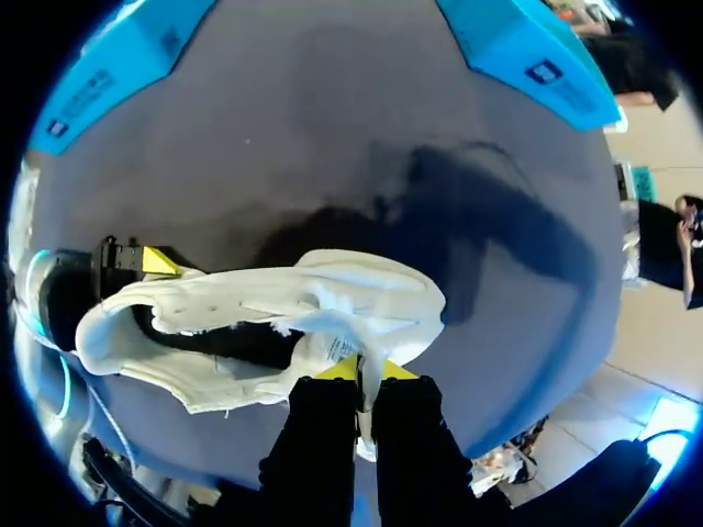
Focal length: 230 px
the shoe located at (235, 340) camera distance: 183 millimetres.
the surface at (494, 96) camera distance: 220 millimetres.
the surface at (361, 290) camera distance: 149 millimetres.
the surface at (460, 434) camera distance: 259 millimetres.
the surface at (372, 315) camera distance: 145 millimetres.
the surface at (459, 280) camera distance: 228 millimetres.
